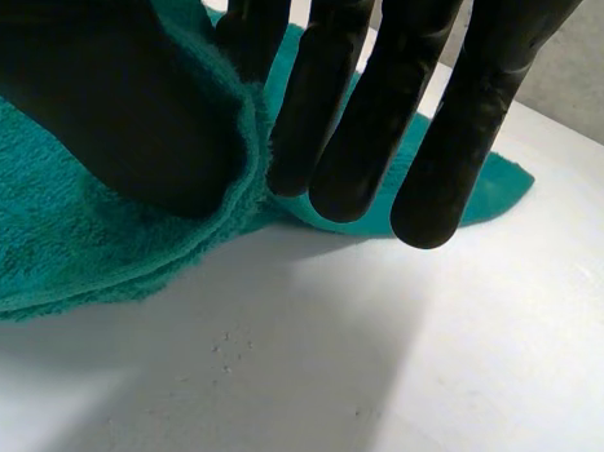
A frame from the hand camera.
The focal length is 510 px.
What depth does the camera see pixel column 563, row 82 at? Give it in cm.
I'd estimate 59.1 centimeters.
What depth does the camera see pixel column 572, row 140 at? Give it in cm.
I'd estimate 56.6 centimeters.
What depth does the camera see pixel column 585, row 67 at? Give it in cm.
I'd estimate 57.7 centimeters.
What depth does the camera see pixel column 536, row 83 at? Give it in cm.
I'd estimate 60.3 centimeters.
What depth does the camera see pixel column 576, row 137 at? Give it in cm.
I'd estimate 58.2 centimeters.
how far is pixel column 563, row 82 from pixel column 576, row 137 in real life
Give it in cm.
approx 6.6 centimeters
